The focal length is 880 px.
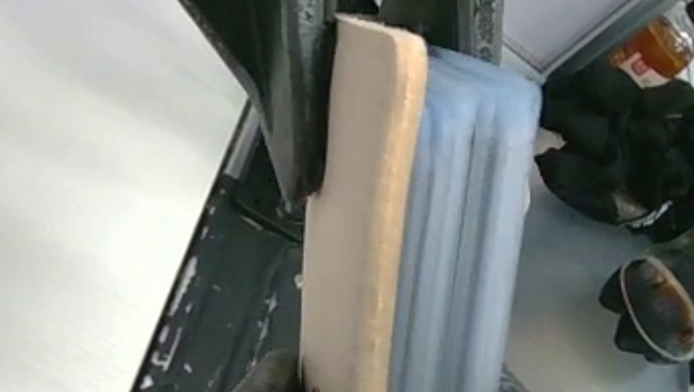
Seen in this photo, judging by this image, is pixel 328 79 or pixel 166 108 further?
pixel 166 108

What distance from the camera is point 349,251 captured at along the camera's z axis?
0.106 meters

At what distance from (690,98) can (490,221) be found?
0.922 metres

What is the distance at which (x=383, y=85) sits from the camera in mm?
100

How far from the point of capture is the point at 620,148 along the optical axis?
0.859m

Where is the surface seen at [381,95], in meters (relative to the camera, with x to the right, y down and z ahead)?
(0.004, -0.011, 0.100)

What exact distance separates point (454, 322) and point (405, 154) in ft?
0.068

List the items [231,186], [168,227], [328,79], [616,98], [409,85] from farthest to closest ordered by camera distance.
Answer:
[616,98] → [231,186] → [168,227] → [328,79] → [409,85]

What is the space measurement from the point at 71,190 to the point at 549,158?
1.572 feet

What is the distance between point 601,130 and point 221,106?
0.398 m

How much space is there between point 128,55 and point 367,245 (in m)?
0.563

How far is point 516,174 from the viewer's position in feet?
0.336

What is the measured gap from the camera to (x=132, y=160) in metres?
0.586

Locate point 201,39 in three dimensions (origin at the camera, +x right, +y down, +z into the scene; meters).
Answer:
(-0.110, -0.118, 0.681)

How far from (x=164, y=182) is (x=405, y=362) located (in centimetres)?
50.9

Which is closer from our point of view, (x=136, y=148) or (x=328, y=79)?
(x=328, y=79)

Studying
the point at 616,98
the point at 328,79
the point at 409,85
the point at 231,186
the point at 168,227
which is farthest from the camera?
the point at 616,98

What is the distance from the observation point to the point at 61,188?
1.788 ft

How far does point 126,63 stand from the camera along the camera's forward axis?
62.6 centimetres

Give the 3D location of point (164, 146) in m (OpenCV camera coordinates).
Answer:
(-0.124, -0.033, 0.609)

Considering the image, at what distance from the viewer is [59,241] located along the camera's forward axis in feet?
1.723

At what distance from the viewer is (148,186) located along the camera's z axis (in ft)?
1.915

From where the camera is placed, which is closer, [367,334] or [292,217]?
[367,334]
